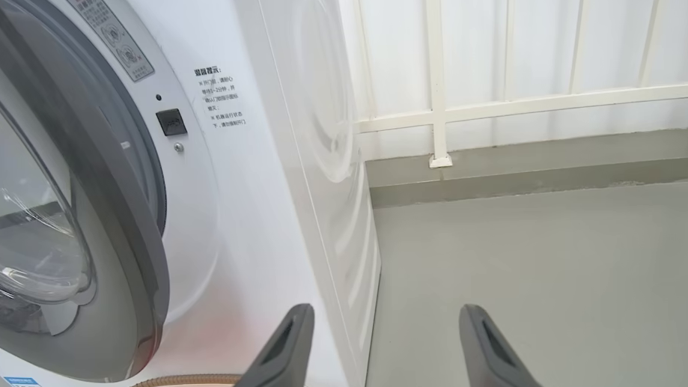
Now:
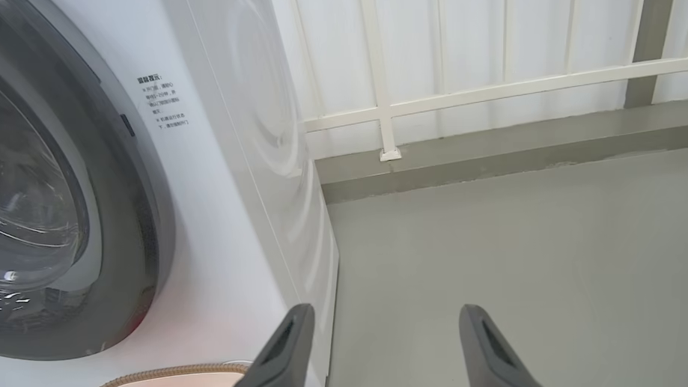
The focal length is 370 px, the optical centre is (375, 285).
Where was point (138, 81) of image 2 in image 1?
[195, 73]
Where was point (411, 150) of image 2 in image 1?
[462, 157]
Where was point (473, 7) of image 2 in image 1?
[543, 10]
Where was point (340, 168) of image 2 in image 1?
[388, 172]
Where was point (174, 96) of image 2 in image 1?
[233, 92]
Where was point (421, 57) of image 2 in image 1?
[482, 61]
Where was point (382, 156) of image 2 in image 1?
[432, 162]
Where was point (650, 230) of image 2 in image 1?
out of view
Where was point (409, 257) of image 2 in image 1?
[454, 272]
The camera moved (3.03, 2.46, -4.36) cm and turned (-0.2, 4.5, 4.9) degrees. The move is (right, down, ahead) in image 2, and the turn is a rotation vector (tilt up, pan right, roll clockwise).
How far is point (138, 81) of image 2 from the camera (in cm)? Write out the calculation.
Same point in image 1: (195, 73)
Lens distortion: small
With the camera's turn undone = (195, 73) rotated by (0.2, -4.5, -4.9) degrees = (138, 80)
Disparity in y = 80 − 81 = -1 px, too small to triangulate
Estimated depth ≈ 32.3 cm
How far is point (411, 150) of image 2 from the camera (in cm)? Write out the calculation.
Same point in image 1: (462, 157)
Lens distortion: small
With the camera's turn undone = (462, 157) rotated by (0.2, -4.5, -4.9) degrees = (421, 152)
Disparity in x = 421 − 411 = 10 px
Pixels from centre = 421 − 375 = 46 px
Depth = (focal length × move right − pixels from centre × move ahead) ÷ disparity = (370 × 3.03 − 46 × (-4.36)) ÷ 10 = (1121.1 − (-200.56)) ÷ 10 = 1321.66 ÷ 10 = 132.2 cm
